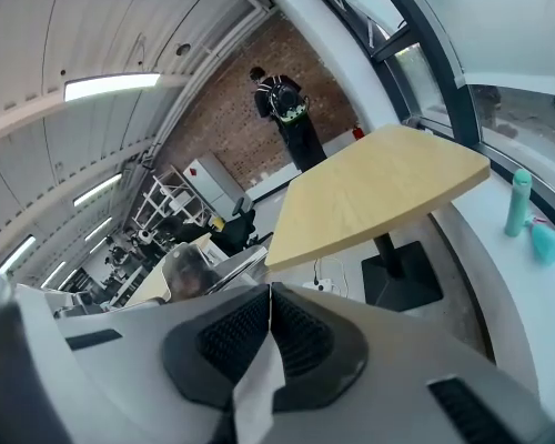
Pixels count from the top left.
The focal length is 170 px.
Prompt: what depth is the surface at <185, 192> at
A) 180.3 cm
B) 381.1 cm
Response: B)

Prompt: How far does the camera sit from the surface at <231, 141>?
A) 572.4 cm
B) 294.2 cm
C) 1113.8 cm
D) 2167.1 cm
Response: B)

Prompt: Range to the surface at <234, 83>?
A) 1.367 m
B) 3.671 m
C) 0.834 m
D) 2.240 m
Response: D)

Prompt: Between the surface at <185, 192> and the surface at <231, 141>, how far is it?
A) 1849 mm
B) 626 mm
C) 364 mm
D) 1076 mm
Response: A)

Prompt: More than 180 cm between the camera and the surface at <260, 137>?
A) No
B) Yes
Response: B)

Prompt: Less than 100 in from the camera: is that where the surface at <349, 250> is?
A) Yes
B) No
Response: A)

